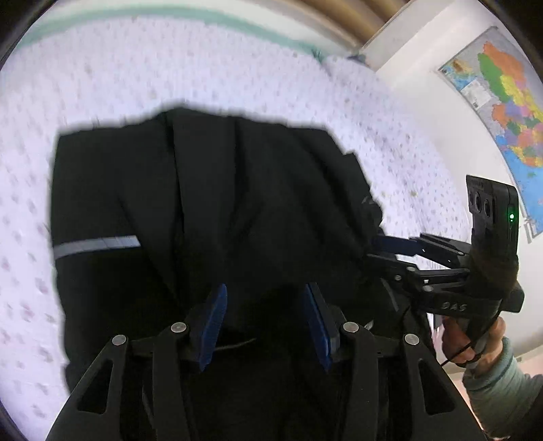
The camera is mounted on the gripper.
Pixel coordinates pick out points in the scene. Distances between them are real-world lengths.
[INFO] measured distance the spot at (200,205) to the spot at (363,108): 0.743 m
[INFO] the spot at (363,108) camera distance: 0.626 m
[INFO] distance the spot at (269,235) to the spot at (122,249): 0.154 m
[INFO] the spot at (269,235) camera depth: 0.220 m
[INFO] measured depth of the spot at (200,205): 0.195 m
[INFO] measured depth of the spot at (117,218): 0.175 m
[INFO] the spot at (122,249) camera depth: 0.174 m
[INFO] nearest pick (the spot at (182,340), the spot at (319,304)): the spot at (182,340)
